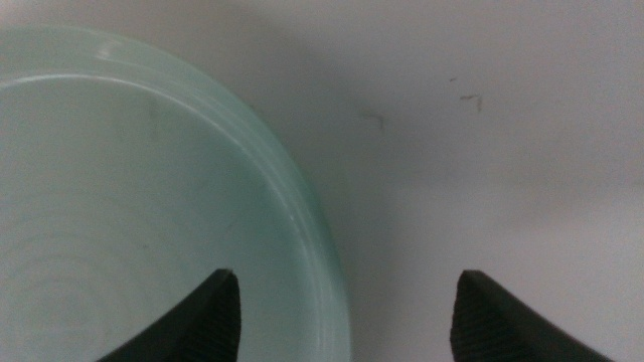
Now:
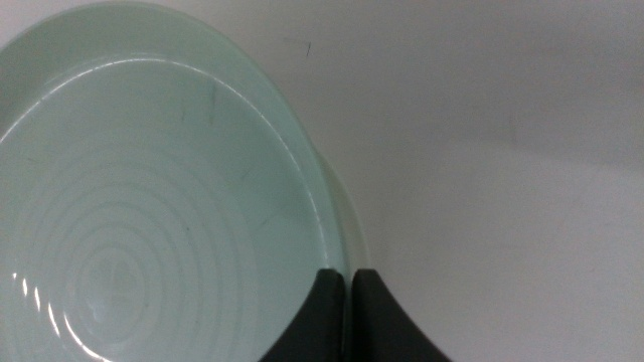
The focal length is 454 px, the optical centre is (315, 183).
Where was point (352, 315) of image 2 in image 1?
on the gripper
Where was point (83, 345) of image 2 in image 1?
out of view
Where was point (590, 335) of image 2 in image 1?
out of view
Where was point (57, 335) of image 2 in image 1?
out of view
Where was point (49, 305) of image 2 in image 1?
out of view
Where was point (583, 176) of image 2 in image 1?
out of view
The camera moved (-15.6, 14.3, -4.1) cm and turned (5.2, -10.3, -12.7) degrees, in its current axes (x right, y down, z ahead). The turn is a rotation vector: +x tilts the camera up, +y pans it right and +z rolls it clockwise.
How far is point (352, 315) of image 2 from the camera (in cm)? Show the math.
Match in image 1: it moves with the camera, so can't triangulate
Depth ≈ 10.7 cm
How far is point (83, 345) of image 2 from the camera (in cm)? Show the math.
Match in image 1: out of view, so can't triangulate
Depth ≈ 16.3 cm
